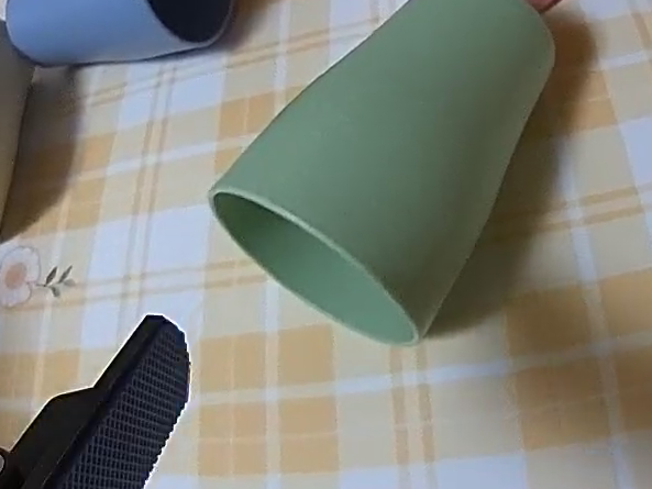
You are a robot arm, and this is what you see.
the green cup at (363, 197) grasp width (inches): 2.4
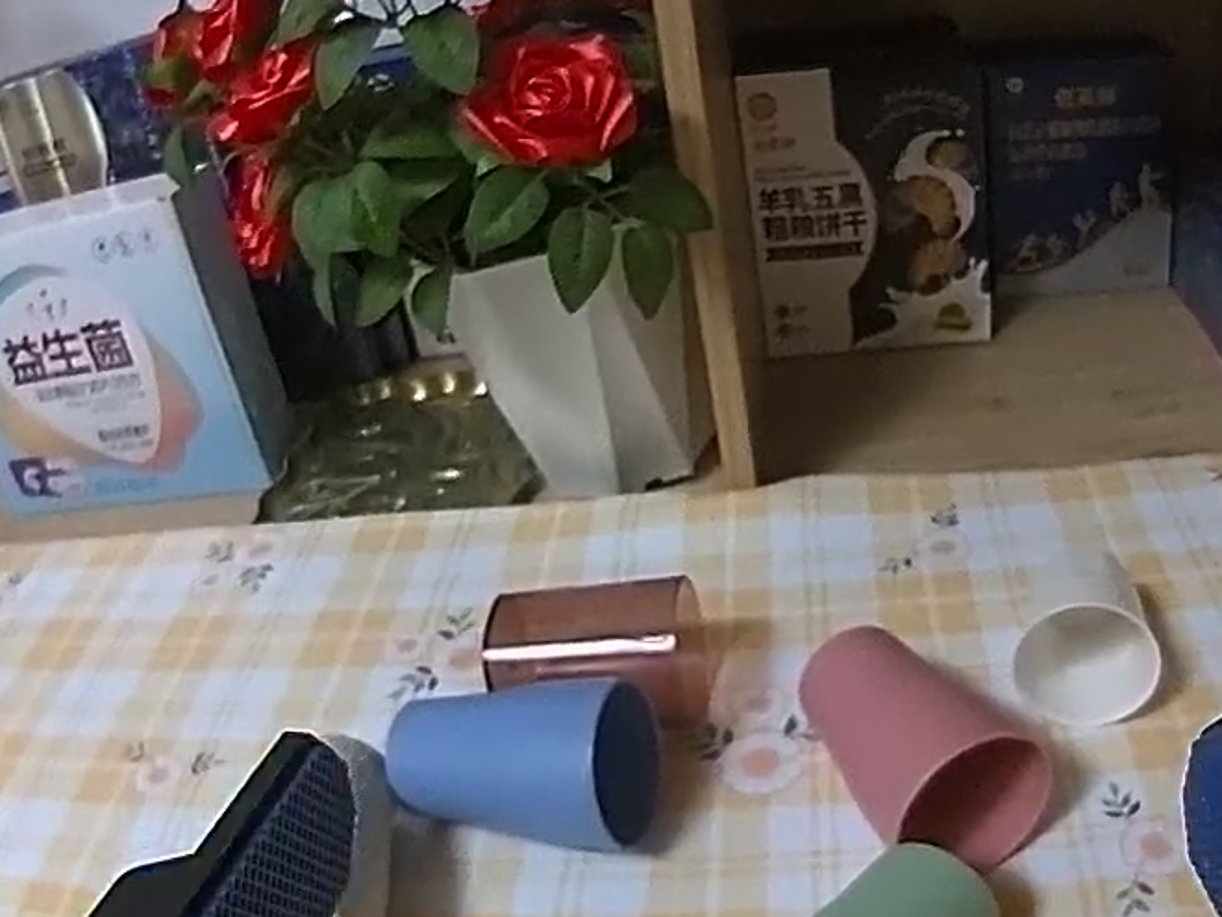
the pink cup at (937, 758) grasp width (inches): 2.5
